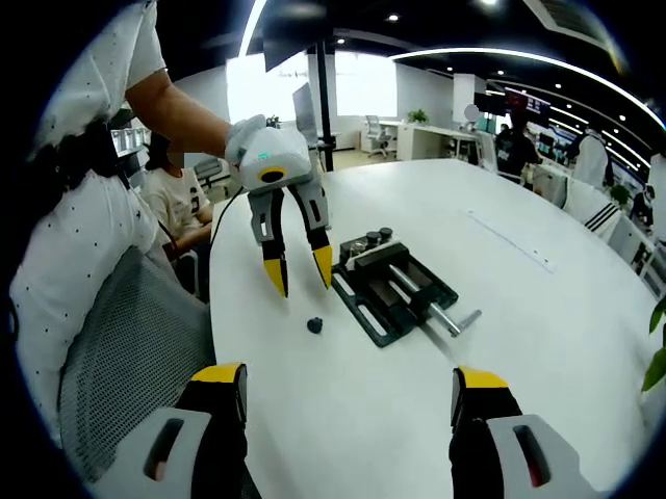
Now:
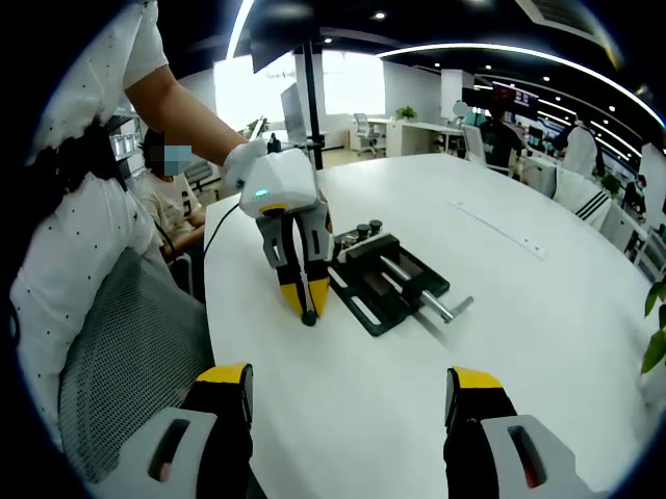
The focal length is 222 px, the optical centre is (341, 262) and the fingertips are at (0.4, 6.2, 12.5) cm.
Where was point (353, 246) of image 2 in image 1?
[362, 254]
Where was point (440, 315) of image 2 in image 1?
[447, 328]
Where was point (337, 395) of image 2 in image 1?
[339, 403]
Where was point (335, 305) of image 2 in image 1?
[341, 310]
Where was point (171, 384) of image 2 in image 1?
[173, 385]
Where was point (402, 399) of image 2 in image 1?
[404, 411]
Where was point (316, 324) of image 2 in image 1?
[321, 332]
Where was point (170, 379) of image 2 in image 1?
[173, 380]
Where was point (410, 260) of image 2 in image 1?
[419, 270]
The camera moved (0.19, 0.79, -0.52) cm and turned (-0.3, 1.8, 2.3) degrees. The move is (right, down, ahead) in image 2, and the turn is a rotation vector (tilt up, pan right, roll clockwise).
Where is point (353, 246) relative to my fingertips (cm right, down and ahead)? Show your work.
Same point in image 1: (362, 254)
Lens distortion: small
Without the rotation = (362, 254) rotated by (0.3, -1.8, -2.3) degrees = (355, 252)
Disparity in y = 252 - 246 = 6 px, too small to triangulate
Depth by eye ≈ 29.9 cm
Right of the camera = (x - centre x) * depth / focal length = (353 - 341) * 29.9 / 222 = 1.6 cm
Down from the camera = (y - centre y) * depth / focal length = (246 - 262) * 29.9 / 222 = -2.2 cm
From the fingertips = (right, down, depth) - fingertips = (1.6, -2.2, 29.9) - (0.4, 6.2, 12.5) = (1.2, -8.4, 17.4) cm
Would the fingertips close on that exact spot? no
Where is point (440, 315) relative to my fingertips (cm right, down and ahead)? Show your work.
Same point in image 1: (447, 328)
Lens distortion: too large to triangulate
Depth by eye ≈ 22.1 cm
Right of the camera ≈ 10.9 cm
Down from the camera ≈ 5.8 cm
From the fingertips = (right, down, depth) - fingertips = (10.9, 5.8, 22.1) - (0.4, 6.2, 12.5) = (10.5, -0.4, 9.6) cm
Would the fingertips close on that exact spot? no
